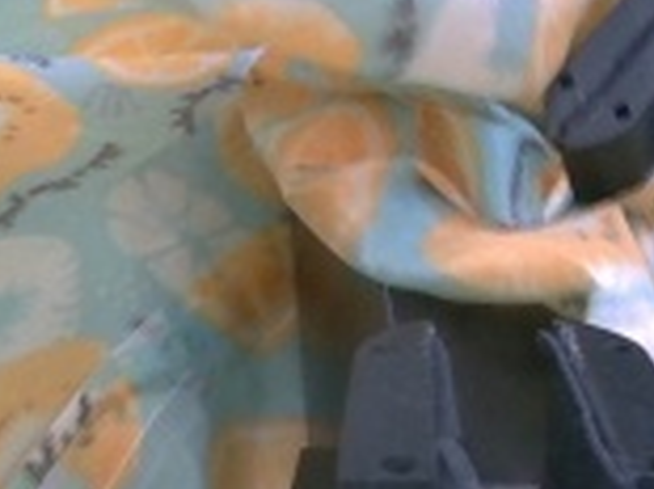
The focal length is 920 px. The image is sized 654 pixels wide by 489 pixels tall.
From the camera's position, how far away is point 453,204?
174 mm

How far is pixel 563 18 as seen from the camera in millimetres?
179

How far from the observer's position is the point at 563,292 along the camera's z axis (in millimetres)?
162

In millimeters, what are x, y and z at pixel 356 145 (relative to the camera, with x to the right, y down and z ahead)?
(6, -18, 175)

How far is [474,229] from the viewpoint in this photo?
6.66 inches

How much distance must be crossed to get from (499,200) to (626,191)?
0.080 feet

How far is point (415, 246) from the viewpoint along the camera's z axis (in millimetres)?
167

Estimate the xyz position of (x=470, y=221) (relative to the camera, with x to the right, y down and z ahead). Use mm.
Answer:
(27, -4, 172)

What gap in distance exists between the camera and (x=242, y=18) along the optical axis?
0.533ft

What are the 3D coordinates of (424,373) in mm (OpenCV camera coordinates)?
(11, 15, 103)

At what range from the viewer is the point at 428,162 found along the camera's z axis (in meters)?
0.179

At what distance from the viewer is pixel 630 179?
6.71 inches

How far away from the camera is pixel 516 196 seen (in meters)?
0.173
